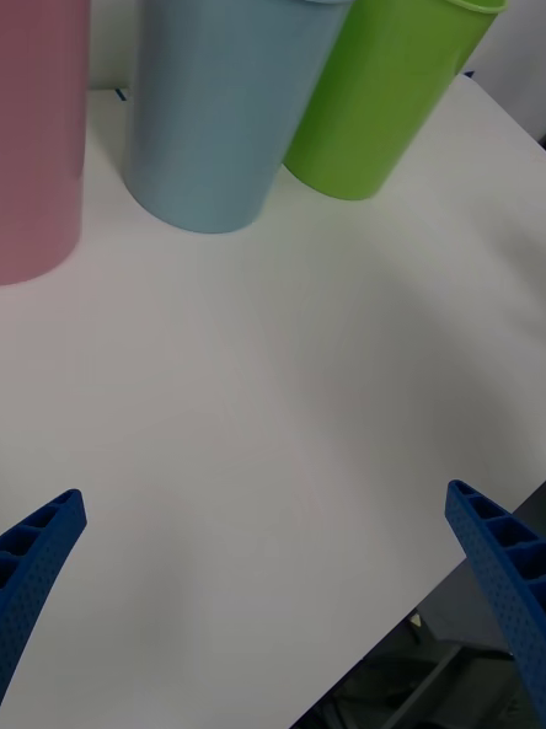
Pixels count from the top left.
Query: Can you estimate how far point (51, 278) is from point (514, 133)?
1: 826 mm
2: 389 mm
Result: 1
Query: how far away is point (261, 267) from the camera in this shot
1: 229 mm
2: 479 mm
Result: 2
Query: What distance is point (51, 278) from the camera at?
1: 125 mm
2: 183 mm
3: 270 mm
4: 396 mm
Result: 4
Query: Next: point (448, 681) or point (73, 90), which is closer to the camera?
1: point (448, 681)
2: point (73, 90)
Result: 2
Query: i need the depth for point (356, 181)
1: 557 mm
2: 1133 mm
3: 2304 mm
Result: 1
Query: Measure the straight-line distance from point (261, 267) to point (448, 681).
1: 1154 mm
2: 527 mm
3: 2528 mm
4: 240 mm
Result: 2
